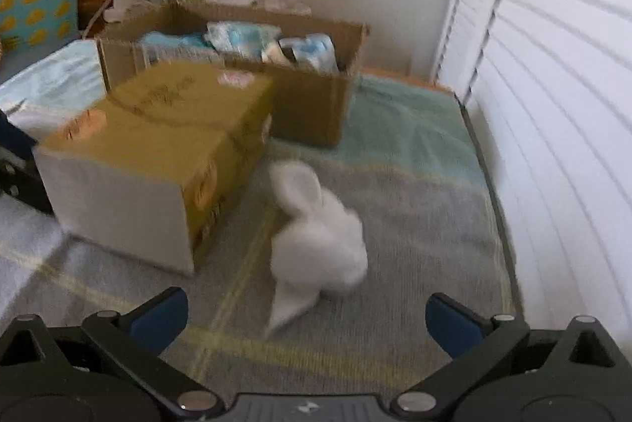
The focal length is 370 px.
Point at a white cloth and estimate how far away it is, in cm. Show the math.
Position in the image: (321, 249)
Edges: (270, 247), (366, 250)
Span in pixels = sqrt((366 - 270)^2 + (250 - 247)^2) = 96 px
Physical span ≈ 4.3 cm
Distance = focal length * physical span / span in pixels = 370 * 4.3 / 96 = 16.6 cm
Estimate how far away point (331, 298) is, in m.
0.18
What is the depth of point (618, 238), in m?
0.12
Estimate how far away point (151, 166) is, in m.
0.15
